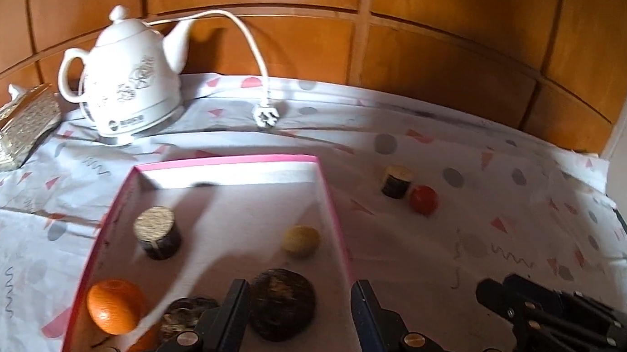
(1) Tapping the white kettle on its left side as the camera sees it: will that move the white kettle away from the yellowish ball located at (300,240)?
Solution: no
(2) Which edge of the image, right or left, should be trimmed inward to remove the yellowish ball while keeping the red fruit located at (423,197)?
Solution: left
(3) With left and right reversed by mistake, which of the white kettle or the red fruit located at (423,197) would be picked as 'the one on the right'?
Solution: the white kettle
